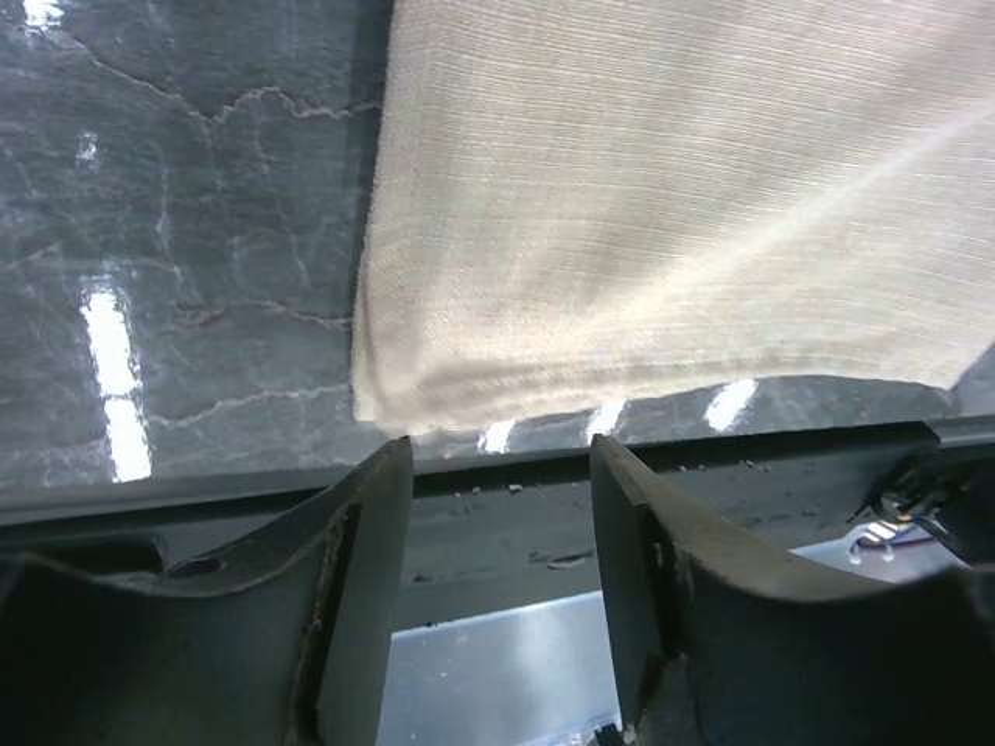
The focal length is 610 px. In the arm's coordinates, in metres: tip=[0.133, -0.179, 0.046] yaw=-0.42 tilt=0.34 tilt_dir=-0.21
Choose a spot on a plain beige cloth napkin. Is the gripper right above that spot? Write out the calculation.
Plain beige cloth napkin: pixel (641, 198)
Where the gripper would land: (450, 334)
Gap right in the picture ≈ 0.056 m
Gap up in the picture ≈ 0.035 m
Picture right, in the arm's axes = (cos(yaw), sin(yaw)) = (cos(-0.42), sin(-0.42)) = (0.913, -0.408)
Picture up, in the arm's axes = (-sin(yaw), cos(yaw)) = (0.408, 0.913)
Move = gap right × picture right + gap up × picture up = 0.056 × (0.913, -0.408) + 0.035 × (0.408, 0.913) = (0.065, 0.009) m
New position = tip + move = (0.133, -0.179) + (0.065, 0.009) = (0.198, -0.170) m
Length of the move = √(0.065² + 0.009²) = 0.066 m
Lined up (within 0.02 m)? 0.066 ≥ 0.02, so no
